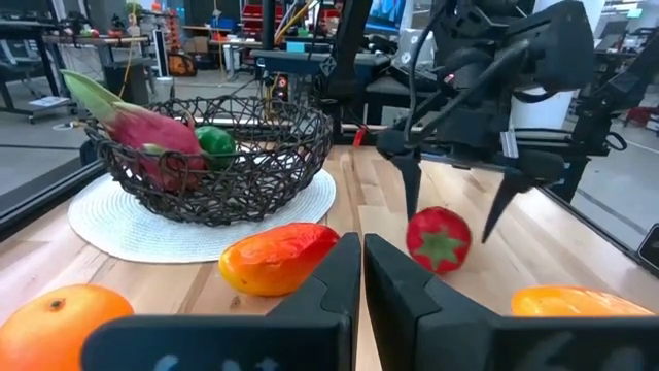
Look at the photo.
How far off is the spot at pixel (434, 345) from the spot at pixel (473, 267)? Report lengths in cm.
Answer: 37.1cm
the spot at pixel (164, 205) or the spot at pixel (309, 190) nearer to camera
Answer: the spot at pixel (164, 205)
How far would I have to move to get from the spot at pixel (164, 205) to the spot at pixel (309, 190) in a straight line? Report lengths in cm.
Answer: 20.0cm
